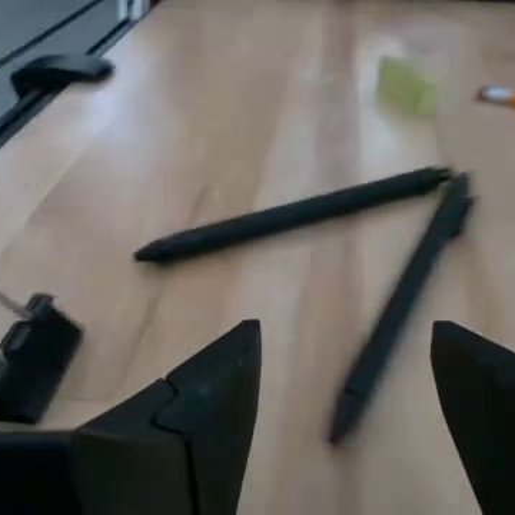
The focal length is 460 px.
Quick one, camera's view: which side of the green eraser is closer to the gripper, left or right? left
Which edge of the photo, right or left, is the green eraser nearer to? right
